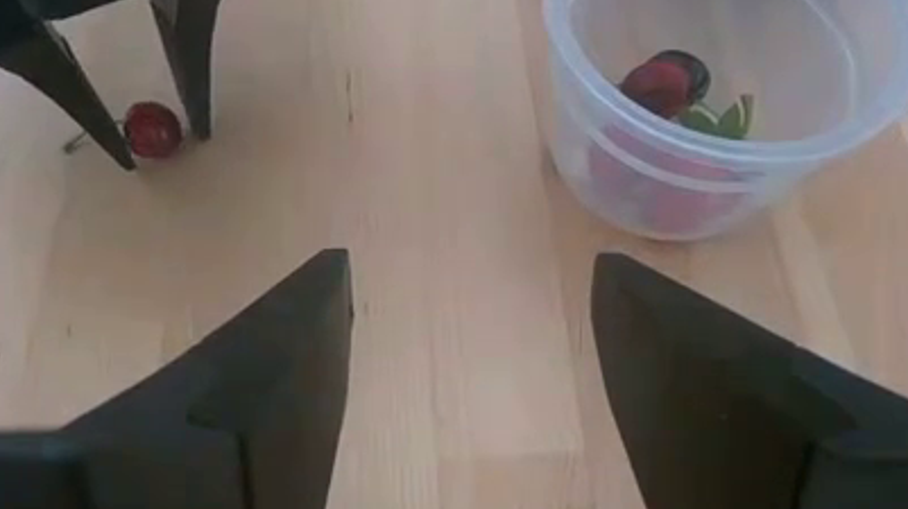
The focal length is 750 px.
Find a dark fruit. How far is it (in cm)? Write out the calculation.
Location: (148, 125)
Edge pixels: (125, 131), (182, 131)
Size in the image = 182 - 125 = 57 px
Physical size ≈ 2.1 cm
Depth = focal length * physical size / size in the image = 750 * 2.1 / 57 = 27.6 cm
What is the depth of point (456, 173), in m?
0.281
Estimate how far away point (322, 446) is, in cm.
8.6
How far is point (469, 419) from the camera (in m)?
0.238
